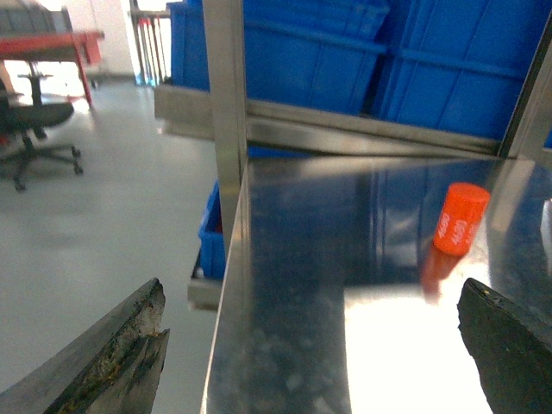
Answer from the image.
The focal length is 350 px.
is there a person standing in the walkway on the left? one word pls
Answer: No
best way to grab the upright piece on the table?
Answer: Grip gently around its sides.
please estimate depth for the point at column 213, row 65
Answer: Maybe 62.7 cm.
Quick one: depth of the point at column 416, row 339?
Answer: Roughly 33.6 cm from the viewpoint.
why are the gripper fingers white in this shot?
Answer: They aren't white, the gripper fingers are black.
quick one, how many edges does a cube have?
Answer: A cube has 12 edges.
Which one is closer up, the point at column 296, row 127 or the spot at column 461, row 218?
Answer: Looks like the spot at column 461, row 218.
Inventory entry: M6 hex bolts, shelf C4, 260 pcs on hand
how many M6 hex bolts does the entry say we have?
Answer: The entry lists 260 pcs on hand.
If you measured straight from the point at column 213, row 65 to the spot at column 461, row 218 with a ruler, what would you get?
Answer: They're about 48.4 cm apart.
